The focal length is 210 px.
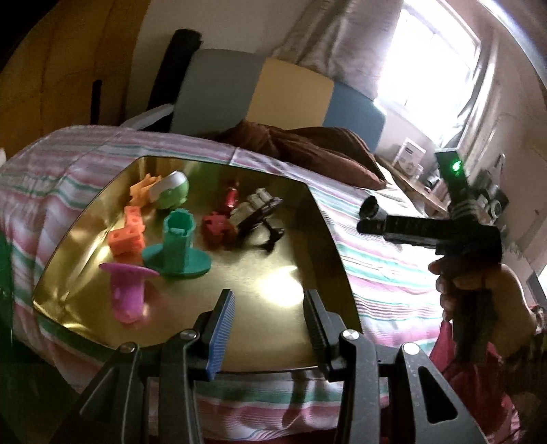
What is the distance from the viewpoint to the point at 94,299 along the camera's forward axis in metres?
0.143

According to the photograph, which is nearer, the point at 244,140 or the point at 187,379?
the point at 187,379

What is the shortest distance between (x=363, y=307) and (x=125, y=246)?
28.6 centimetres

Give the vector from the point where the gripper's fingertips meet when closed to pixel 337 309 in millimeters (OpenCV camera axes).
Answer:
(68, 37, 59)

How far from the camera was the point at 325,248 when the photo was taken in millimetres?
241

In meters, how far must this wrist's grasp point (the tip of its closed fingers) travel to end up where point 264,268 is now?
0.112

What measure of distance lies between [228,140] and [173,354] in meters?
0.563

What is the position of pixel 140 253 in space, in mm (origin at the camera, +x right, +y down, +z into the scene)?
(-138, 17, 194)

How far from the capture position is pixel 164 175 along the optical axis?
298 millimetres

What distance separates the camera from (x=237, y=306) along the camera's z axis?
19.7 cm

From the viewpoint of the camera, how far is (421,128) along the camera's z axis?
3.868 feet

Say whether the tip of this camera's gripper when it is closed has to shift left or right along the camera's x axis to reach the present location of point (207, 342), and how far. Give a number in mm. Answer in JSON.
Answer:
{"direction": "left", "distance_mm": 24}

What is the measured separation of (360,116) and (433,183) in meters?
0.948

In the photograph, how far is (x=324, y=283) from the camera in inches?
8.88

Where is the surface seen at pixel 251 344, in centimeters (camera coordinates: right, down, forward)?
(-1.6, 9.7, 17.2)

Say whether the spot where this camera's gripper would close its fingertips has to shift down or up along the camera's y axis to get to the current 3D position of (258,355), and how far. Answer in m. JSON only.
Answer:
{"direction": "down", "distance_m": 0.071}

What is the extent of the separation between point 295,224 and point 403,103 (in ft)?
5.112

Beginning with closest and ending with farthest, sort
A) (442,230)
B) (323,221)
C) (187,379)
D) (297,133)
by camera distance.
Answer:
1. (187,379)
2. (442,230)
3. (323,221)
4. (297,133)

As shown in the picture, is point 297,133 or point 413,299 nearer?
point 413,299

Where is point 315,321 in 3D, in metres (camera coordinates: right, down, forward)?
(0.021, 0.039, 0.091)

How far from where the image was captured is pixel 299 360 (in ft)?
0.564

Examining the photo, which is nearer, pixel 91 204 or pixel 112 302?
pixel 112 302

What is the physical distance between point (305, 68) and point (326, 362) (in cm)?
117.1

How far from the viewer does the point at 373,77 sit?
74.5cm

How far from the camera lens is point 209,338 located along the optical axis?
75mm

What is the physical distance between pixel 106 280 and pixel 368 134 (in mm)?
1261

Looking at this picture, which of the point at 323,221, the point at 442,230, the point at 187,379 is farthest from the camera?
the point at 323,221
